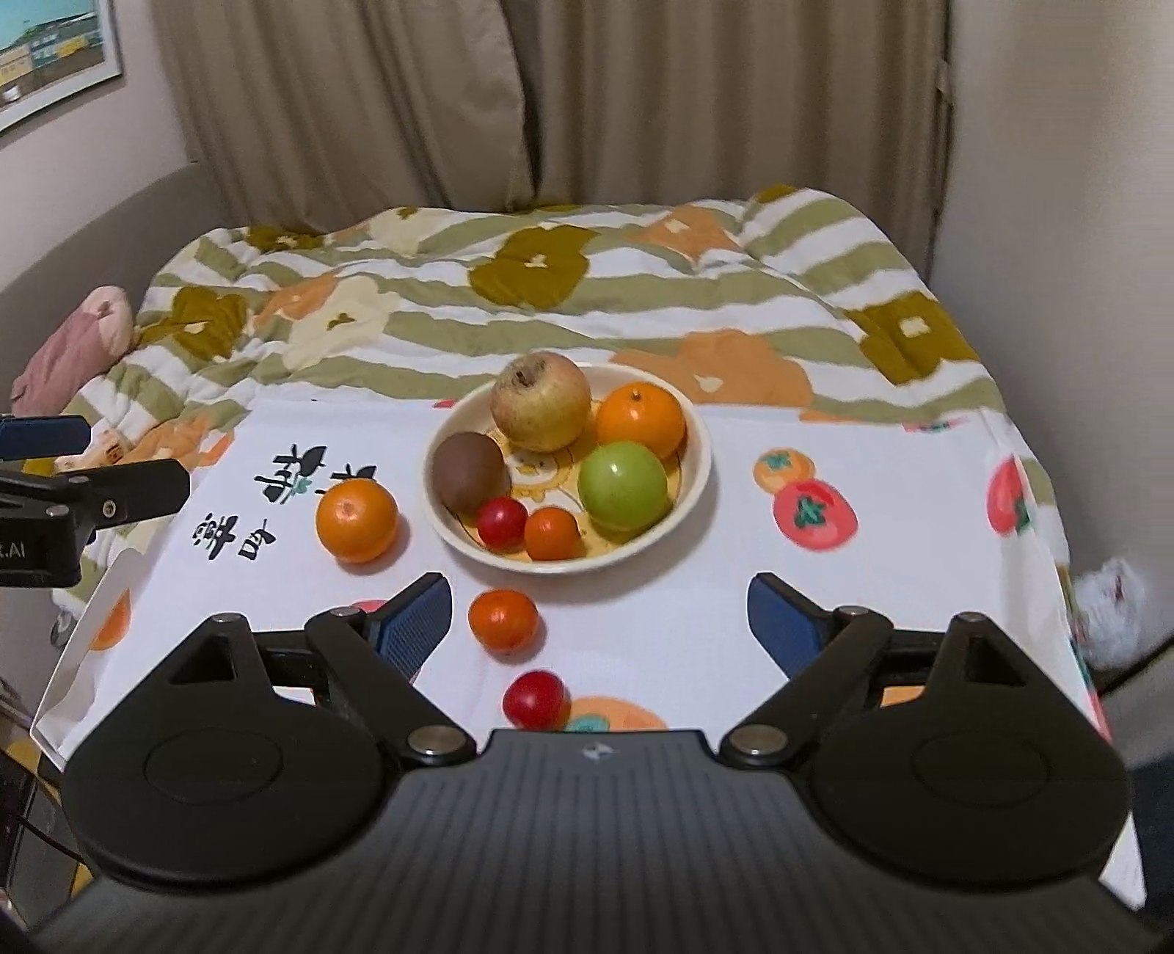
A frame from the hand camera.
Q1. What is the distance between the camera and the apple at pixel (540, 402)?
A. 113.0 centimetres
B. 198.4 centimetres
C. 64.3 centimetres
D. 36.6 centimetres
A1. D.

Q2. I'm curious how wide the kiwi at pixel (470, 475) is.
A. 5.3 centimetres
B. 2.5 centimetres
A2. A.

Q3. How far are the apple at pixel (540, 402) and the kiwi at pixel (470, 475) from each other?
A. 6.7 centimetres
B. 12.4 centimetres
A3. A.

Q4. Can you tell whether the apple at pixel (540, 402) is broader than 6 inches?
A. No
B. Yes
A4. A.

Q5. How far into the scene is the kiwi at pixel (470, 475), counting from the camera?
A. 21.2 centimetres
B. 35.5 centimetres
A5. B.

